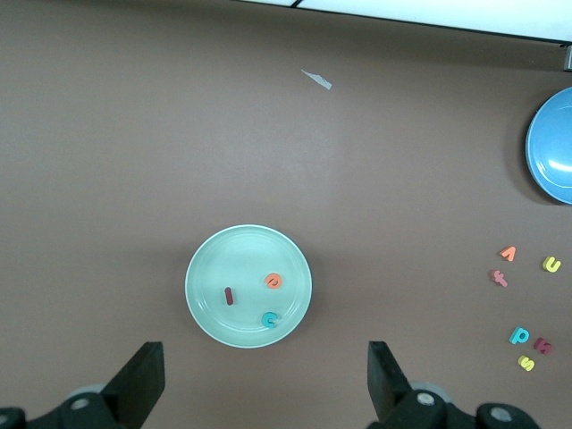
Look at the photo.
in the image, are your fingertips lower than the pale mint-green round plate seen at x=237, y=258 yes
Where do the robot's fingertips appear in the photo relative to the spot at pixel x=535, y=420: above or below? above
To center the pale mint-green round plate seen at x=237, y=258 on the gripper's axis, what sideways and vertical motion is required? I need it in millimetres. 73 to the left, 37 down
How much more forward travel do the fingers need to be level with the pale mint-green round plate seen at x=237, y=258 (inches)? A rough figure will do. 15
